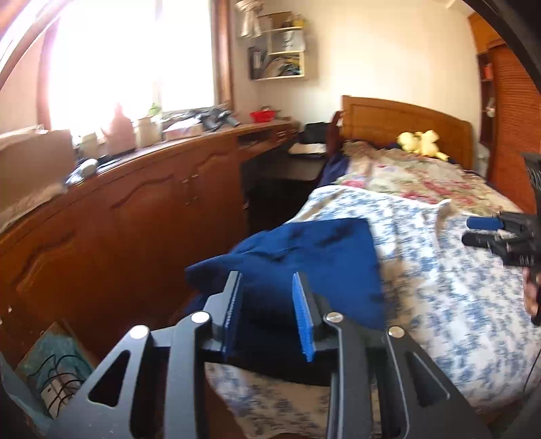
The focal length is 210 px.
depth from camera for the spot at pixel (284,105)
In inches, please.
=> Around 74.9 inches.
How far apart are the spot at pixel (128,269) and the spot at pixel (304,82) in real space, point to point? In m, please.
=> Around 2.113 metres.
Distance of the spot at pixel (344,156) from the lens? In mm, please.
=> Around 1296 millimetres.
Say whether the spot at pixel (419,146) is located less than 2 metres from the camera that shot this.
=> Yes.
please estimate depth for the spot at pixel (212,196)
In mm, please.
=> Around 851 millimetres.
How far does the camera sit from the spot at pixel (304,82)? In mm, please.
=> Around 1703 millimetres.
